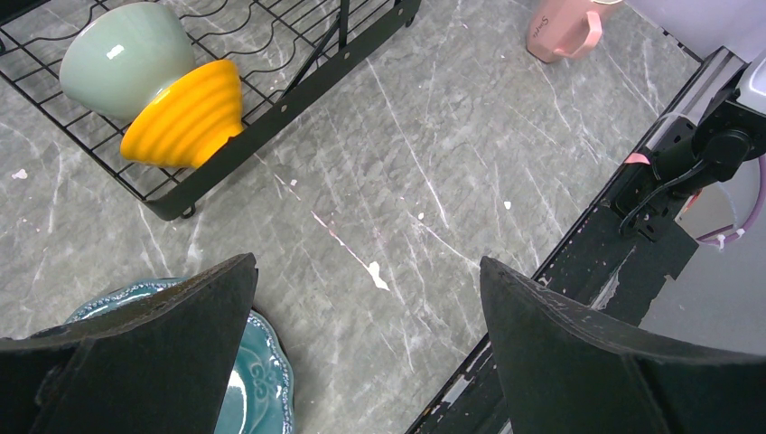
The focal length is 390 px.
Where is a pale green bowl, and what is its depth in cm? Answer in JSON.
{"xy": [128, 54], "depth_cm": 31.1}
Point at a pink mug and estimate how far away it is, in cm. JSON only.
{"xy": [565, 26], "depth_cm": 46.8}
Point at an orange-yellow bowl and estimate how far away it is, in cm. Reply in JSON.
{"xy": [187, 122], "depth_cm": 31.5}
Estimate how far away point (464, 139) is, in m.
0.474
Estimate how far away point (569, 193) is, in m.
0.475
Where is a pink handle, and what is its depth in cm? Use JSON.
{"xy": [592, 20], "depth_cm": 43.6}
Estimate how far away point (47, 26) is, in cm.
42.8
